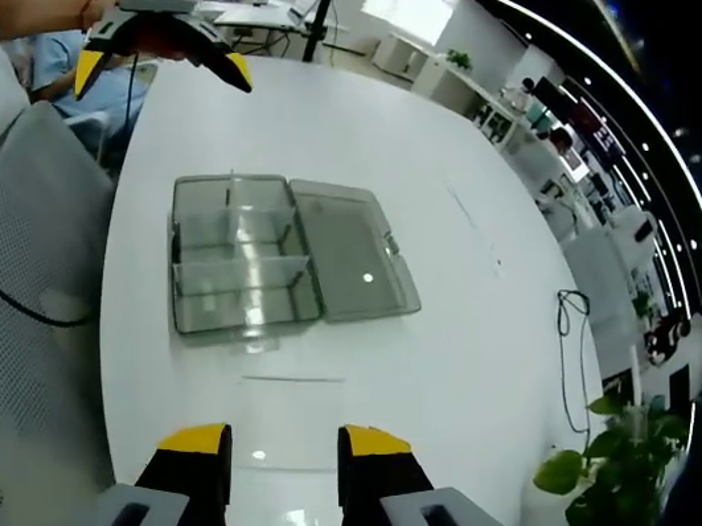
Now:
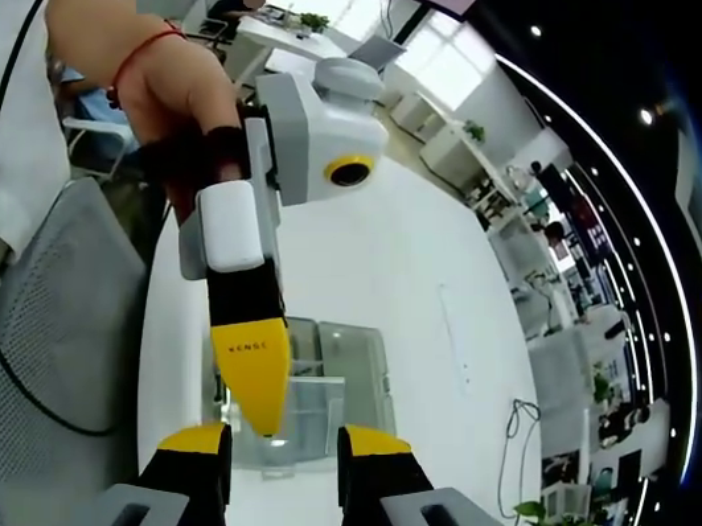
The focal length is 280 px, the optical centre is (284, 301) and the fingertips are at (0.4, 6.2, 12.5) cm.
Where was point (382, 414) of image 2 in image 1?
[394, 271]
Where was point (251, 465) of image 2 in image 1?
[229, 340]
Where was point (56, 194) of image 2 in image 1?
[17, 111]
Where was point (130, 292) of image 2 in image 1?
[96, 201]
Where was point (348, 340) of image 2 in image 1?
[334, 202]
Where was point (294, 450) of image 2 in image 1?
[281, 318]
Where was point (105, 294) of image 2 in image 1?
[67, 195]
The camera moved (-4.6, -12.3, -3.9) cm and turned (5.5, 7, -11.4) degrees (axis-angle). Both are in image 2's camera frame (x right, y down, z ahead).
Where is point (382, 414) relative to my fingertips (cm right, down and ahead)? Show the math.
Match in image 1: (394, 271)
Lens distortion: too large to triangulate
Depth by eye ≈ 33.5 cm
Right of the camera ≈ 13.0 cm
Down from the camera ≈ 14.9 cm
Offset = (right, down, depth) - fingertips = (13.0, 14.9, 33.5) - (0.4, 6.2, 12.5) = (12.6, 8.7, 21.0) cm
Between the fingers? no
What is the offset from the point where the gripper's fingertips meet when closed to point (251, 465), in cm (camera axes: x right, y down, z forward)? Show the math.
Match in image 1: (229, 340)
Lens distortion: too large to triangulate
Depth by eye ≈ 22.6 cm
Right of the camera ≈ -3.1 cm
Down from the camera ≈ 15.2 cm
Offset = (right, down, depth) - fingertips = (-3.1, 15.2, 22.6) - (0.4, 6.2, 12.5) = (-3.5, 9.0, 10.1) cm
Between the fingers? no
